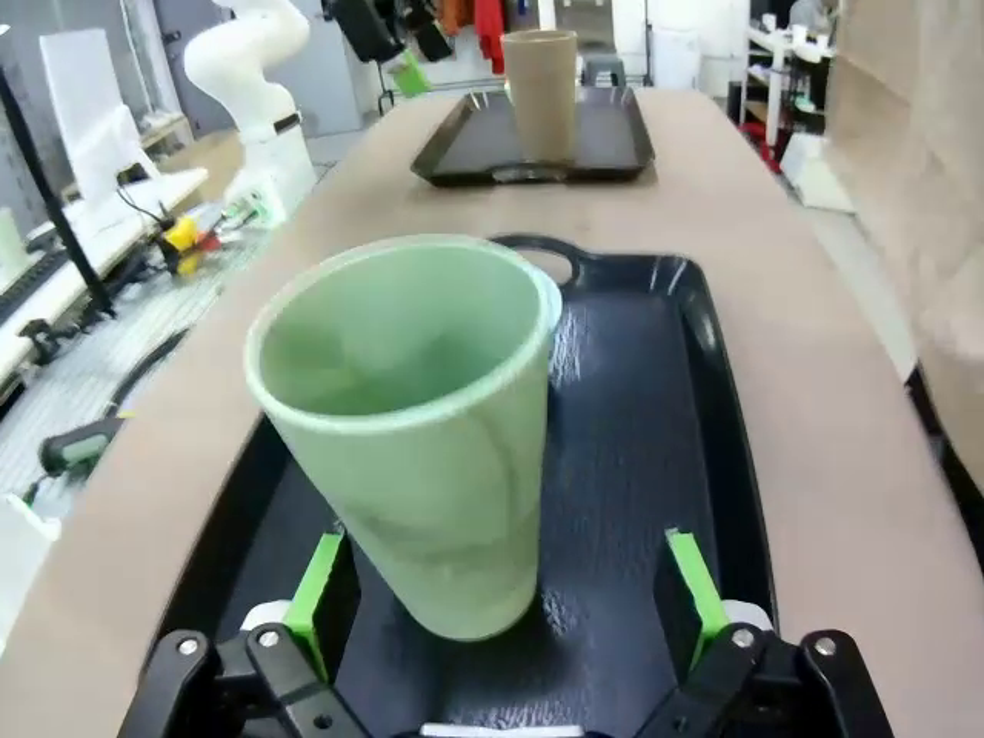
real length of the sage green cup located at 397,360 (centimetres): 12
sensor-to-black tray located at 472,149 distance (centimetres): 72
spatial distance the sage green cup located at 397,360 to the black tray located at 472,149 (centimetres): 60
